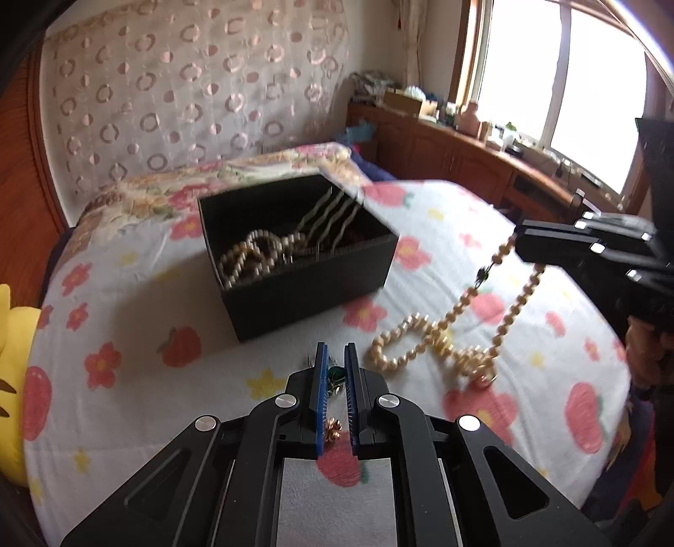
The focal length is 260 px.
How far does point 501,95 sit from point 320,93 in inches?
54.79

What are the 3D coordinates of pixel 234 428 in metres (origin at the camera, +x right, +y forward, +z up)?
(-0.032, 0.068, -0.045)

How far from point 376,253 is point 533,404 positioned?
0.18 metres

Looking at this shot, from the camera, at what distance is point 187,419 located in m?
0.13

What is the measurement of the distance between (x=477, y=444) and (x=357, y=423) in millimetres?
37

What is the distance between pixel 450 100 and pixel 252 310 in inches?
82.99

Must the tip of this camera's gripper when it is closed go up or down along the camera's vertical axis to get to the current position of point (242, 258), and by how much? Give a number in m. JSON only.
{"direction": "up", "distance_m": 0.056}

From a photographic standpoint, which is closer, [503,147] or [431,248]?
[431,248]

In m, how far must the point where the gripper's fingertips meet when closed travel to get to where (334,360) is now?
0.04

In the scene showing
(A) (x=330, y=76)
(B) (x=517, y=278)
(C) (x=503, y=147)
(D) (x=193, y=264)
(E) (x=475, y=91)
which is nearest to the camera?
(D) (x=193, y=264)

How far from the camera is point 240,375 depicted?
15.6cm

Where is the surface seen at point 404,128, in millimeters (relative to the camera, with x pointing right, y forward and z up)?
(460, 1482, 1073)

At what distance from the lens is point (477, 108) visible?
3.777ft

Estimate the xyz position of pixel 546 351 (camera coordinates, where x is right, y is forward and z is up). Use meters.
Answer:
(0.206, 0.185, -0.064)

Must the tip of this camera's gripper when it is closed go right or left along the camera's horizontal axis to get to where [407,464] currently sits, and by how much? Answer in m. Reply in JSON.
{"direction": "right", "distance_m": 0.017}

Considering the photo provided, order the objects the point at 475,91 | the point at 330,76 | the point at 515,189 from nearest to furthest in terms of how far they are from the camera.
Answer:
the point at 515,189, the point at 475,91, the point at 330,76

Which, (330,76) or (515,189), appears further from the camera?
(330,76)

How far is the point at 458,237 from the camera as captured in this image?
0.30 meters

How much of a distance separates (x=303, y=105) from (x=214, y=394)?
2.14 metres

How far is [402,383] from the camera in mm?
162

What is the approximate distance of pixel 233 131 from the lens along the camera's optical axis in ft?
5.19

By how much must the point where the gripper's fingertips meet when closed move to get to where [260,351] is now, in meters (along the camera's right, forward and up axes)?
(-0.052, 0.040, -0.010)

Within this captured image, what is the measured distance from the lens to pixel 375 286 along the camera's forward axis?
0.701 feet

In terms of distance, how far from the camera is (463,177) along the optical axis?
1.25 meters

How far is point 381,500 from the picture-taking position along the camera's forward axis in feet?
0.35

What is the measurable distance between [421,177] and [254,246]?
160.9 centimetres

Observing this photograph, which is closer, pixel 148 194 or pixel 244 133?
pixel 148 194
